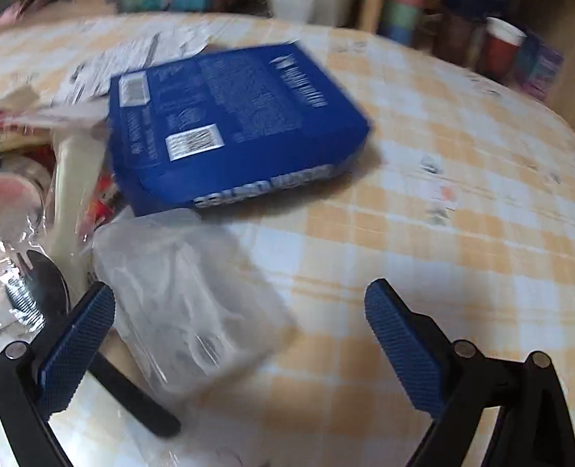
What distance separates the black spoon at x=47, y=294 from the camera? 10.2cm.
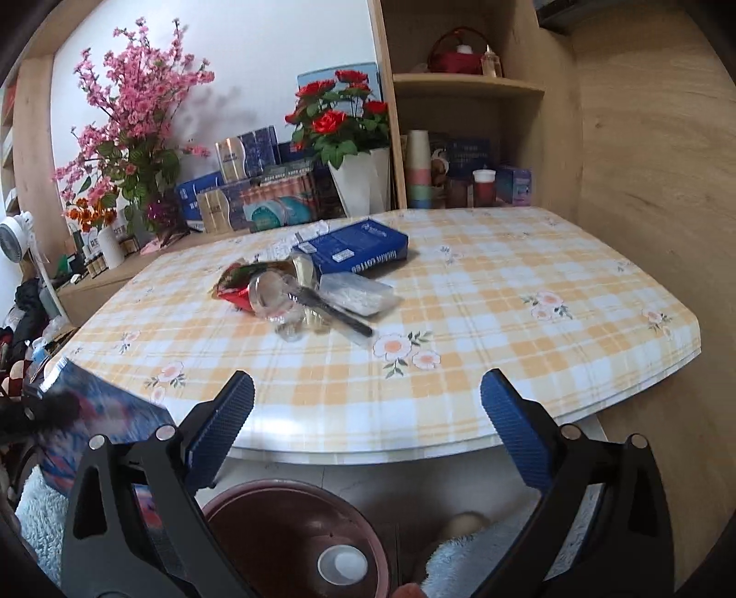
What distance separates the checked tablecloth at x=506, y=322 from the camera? 28.9cm.
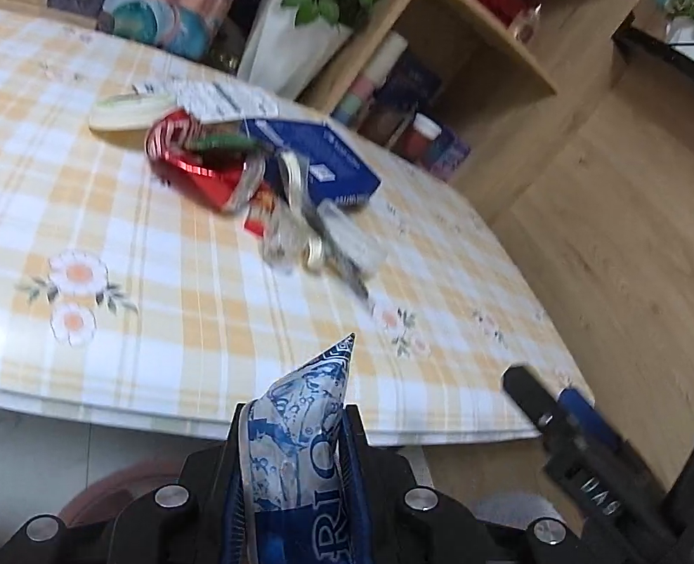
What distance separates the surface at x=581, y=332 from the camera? 79.4cm.
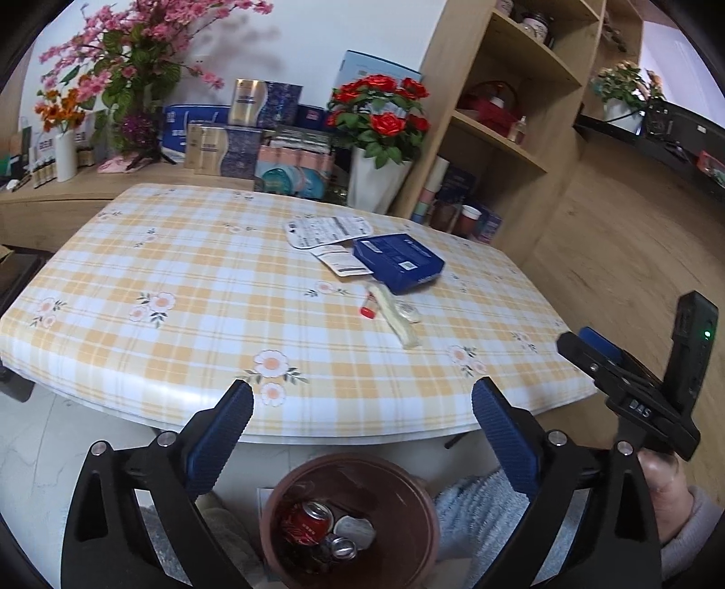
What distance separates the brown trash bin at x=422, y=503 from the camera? 34.8cm.
